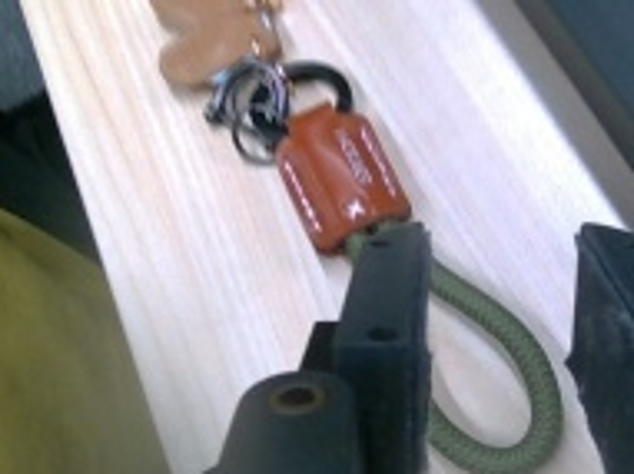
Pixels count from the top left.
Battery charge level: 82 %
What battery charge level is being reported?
The reported battery charge level is 82 %.
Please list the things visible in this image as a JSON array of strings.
["reddish-brown leather tag", "green cord loop", "metal rings", "tan charm", "pale wooden surface", "black gripper jaws"]
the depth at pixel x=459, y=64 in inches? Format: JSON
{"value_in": 7.3}
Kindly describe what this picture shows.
A keychain lies on a pale wooden surface, with the dark jaws of a gripper in the foreground.
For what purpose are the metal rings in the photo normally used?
They are normally used to hold keys or small accessories together.
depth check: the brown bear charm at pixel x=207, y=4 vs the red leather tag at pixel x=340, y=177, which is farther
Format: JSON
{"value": "brown bear charm"}
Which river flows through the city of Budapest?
The Danube
